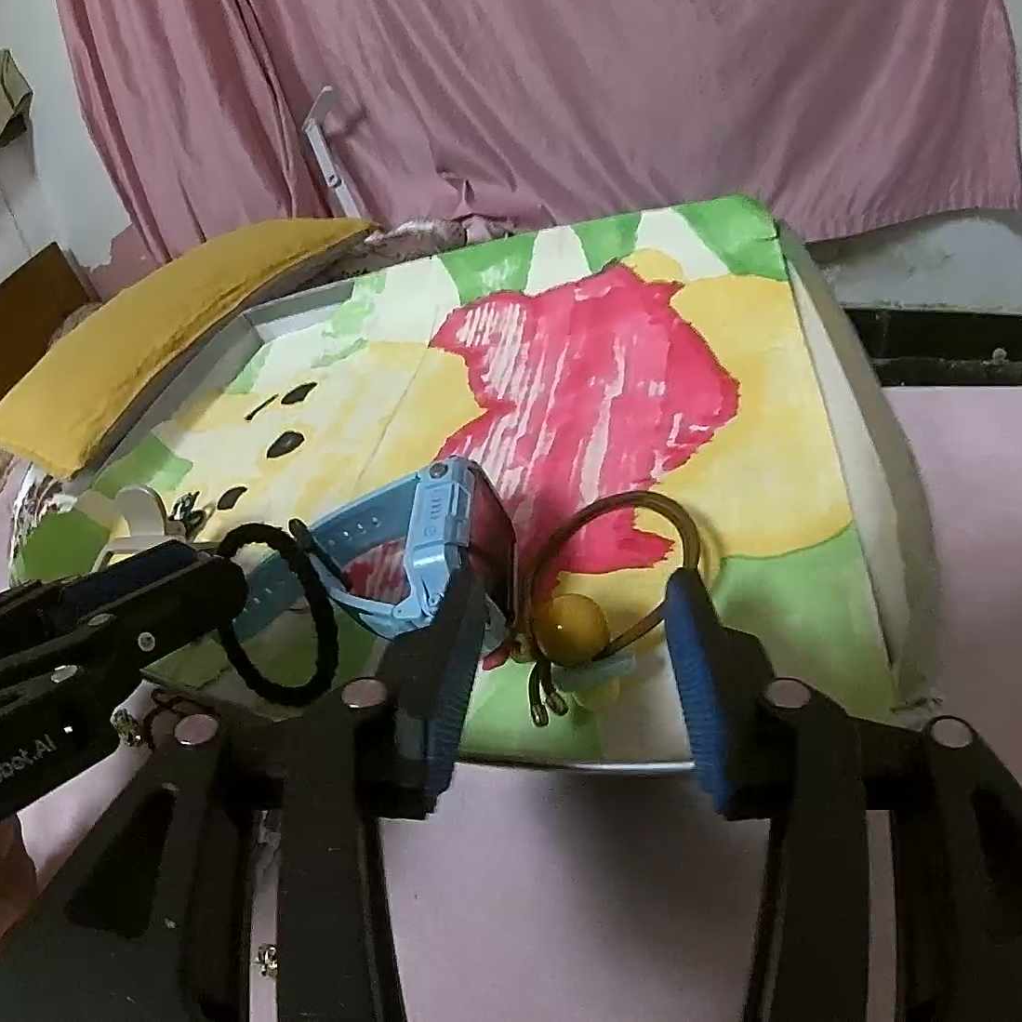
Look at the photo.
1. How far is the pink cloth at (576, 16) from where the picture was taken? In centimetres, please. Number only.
88.8
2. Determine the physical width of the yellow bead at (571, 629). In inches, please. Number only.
0.7
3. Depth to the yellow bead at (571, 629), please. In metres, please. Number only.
0.126
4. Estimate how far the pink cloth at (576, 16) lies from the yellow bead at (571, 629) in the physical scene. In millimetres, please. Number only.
1154
